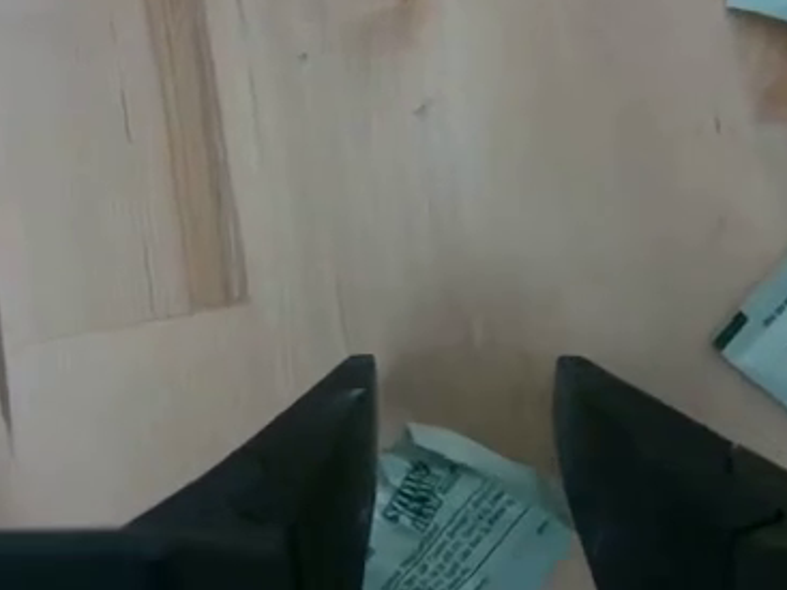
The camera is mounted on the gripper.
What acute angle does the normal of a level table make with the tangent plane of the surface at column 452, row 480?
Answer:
approx. 82 deg
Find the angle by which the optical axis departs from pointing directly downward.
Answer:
approx. 6 deg
